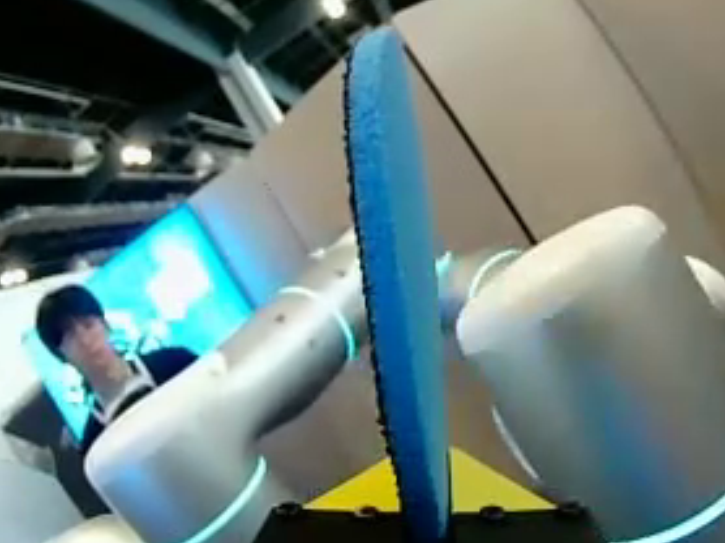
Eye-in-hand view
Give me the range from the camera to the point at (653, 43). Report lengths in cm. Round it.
That's 163 cm.
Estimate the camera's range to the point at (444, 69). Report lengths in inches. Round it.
63 in or so.
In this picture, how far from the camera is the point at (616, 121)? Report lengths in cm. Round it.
It's 170 cm away.
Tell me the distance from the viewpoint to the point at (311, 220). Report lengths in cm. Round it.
Its depth is about 206 cm.
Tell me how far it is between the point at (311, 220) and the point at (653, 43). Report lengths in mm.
I'd say 1426 mm.
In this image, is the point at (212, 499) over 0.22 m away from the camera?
yes
